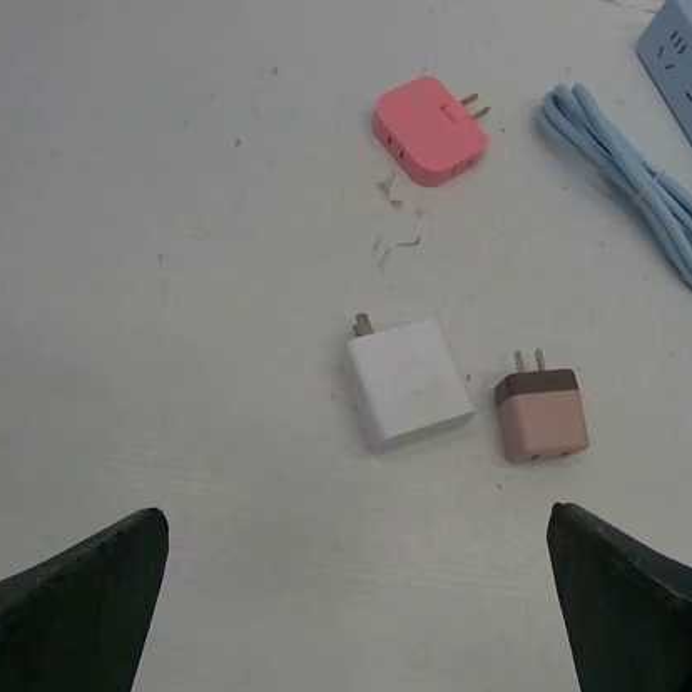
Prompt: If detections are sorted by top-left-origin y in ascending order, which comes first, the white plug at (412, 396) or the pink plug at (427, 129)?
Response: The pink plug

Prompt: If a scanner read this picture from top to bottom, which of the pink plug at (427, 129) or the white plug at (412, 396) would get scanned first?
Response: The pink plug

